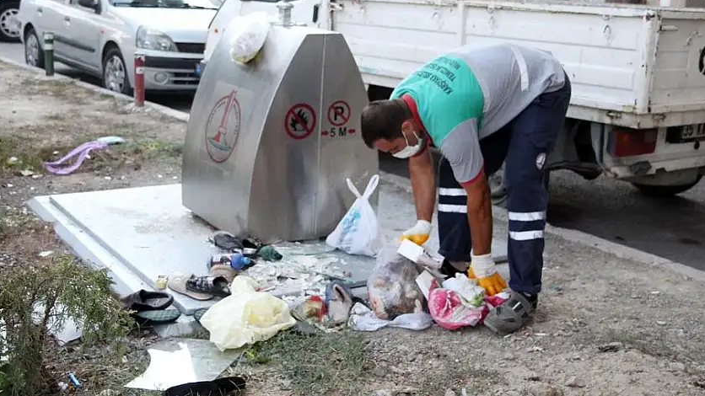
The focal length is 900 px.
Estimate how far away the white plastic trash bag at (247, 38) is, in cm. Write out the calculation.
Edges: (248, 15), (248, 63)
Real size ≈ 26.5 cm
Size in the image = 63 - 15 = 48 px
Depth = focal length × real size / size in the image = 900 × 26.5 / 48 = 496.9 cm
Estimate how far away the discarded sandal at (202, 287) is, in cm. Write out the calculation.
Edges: (167, 286), (229, 288)
Real size ≈ 29.7 cm
Size in the image = √((229 - 167)² + (288 - 286)²) = 62 px
Depth = focal length × real size / size in the image = 900 × 29.7 / 62 = 431.1 cm
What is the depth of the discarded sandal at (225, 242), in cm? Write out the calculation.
Edges: (213, 235), (242, 249)
Real size ≈ 17.7 cm
Size in the image = √((242 - 213)² + (249 - 235)²) = 32 px
Depth = focal length × real size / size in the image = 900 × 17.7 / 32 = 497.8 cm
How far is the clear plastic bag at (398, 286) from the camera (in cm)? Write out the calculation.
Edges: (391, 243), (391, 319)
Real size ≈ 35.0 cm
Size in the image = 319 - 243 = 76 px
Depth = focal length × real size / size in the image = 900 × 35.0 / 76 = 414.5 cm
